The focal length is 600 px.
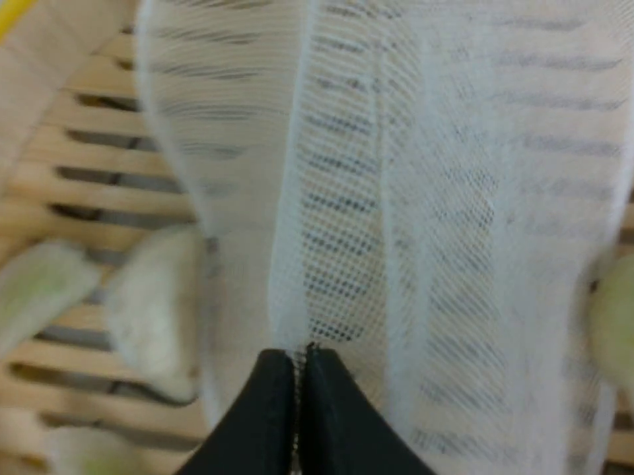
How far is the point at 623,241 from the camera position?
7.60 inches

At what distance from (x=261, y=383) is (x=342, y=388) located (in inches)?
0.52

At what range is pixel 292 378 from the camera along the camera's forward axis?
10.1 cm

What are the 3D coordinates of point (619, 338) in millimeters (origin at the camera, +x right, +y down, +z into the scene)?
(88, 30, 180)

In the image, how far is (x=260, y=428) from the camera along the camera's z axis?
0.08 m

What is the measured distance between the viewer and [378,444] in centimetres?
8.0

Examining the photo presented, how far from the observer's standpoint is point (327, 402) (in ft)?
0.30

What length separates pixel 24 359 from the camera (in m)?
0.19

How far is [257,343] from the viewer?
0.19 meters

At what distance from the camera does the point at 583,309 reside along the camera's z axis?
19.1cm

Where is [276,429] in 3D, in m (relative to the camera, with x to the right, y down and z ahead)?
(-0.006, 0.027, 0.085)

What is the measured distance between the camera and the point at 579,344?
7.44 inches

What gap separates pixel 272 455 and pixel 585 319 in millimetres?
144

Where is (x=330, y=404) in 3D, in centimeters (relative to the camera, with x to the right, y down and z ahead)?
(0.2, 2.5, 9.1)
